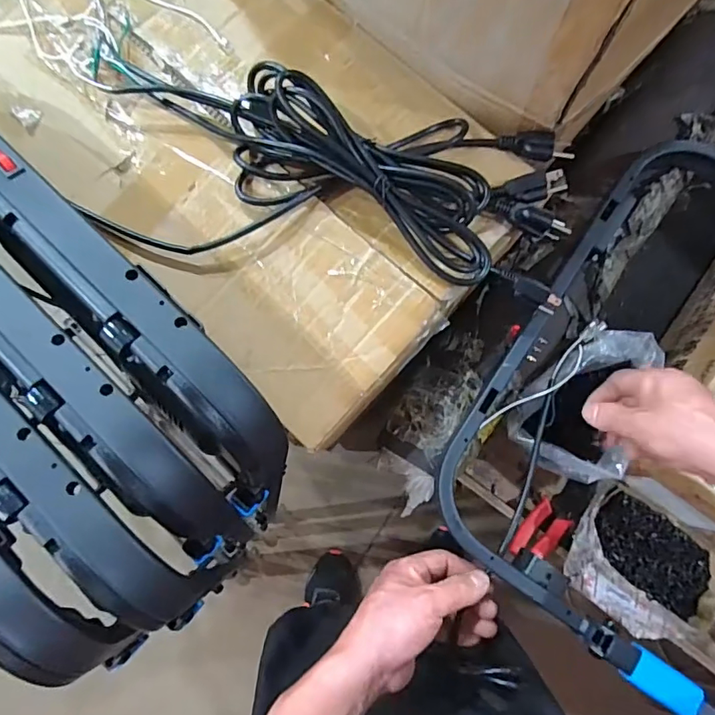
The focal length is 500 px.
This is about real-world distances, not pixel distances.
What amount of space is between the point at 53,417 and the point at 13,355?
0.051 meters

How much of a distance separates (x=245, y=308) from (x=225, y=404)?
0.132m

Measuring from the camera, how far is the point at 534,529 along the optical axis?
2.173 feet

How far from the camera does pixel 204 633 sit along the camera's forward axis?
120.8cm

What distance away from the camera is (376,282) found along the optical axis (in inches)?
17.40

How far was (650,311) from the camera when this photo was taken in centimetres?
74.4

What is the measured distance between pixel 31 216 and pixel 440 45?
36.9 centimetres

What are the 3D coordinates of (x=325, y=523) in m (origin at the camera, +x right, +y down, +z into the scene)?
(-0.084, 0.438, 1.314)

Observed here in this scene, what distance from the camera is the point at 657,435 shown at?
425mm

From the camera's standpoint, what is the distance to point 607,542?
622 mm

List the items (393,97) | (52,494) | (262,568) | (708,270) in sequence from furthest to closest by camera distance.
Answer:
(262,568), (708,270), (393,97), (52,494)

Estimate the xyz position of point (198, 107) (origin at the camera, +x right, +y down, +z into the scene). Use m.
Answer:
(-0.150, -0.237, 0.471)

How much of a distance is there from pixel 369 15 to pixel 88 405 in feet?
1.457

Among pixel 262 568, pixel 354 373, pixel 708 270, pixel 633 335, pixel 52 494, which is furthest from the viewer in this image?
pixel 262 568

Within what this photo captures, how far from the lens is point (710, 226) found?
28.14 inches

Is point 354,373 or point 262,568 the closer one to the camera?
point 354,373

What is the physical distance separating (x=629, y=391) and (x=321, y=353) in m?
0.292

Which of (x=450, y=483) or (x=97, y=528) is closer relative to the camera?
(x=97, y=528)

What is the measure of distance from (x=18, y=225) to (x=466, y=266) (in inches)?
13.66

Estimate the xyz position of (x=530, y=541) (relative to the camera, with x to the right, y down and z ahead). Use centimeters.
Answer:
(23.2, 24.6, 66.5)

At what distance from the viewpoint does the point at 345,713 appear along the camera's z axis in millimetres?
382

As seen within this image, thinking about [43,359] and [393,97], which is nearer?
[43,359]

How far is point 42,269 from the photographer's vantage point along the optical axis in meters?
0.345
